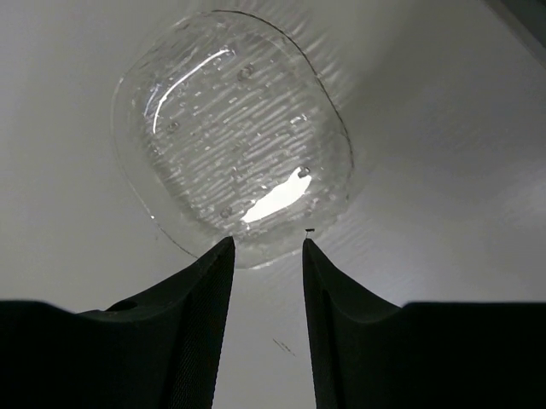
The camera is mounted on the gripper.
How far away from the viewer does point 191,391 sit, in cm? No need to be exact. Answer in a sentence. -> From where the picture was taken, point 191,391 is about 8 centimetres away.
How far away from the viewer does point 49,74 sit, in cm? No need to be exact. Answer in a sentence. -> From where the picture was taken, point 49,74 is about 23 centimetres away.
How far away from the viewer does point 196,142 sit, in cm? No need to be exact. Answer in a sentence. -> From where the picture was taken, point 196,142 is about 22 centimetres away.
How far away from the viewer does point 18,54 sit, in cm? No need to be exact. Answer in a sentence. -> From where the picture was taken, point 18,54 is about 23 centimetres away.
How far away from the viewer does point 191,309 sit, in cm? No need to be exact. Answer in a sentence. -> From where the picture was taken, point 191,309 is about 8 centimetres away.
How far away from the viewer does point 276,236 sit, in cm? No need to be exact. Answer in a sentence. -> From where the picture was taken, point 276,236 is about 22 centimetres away.
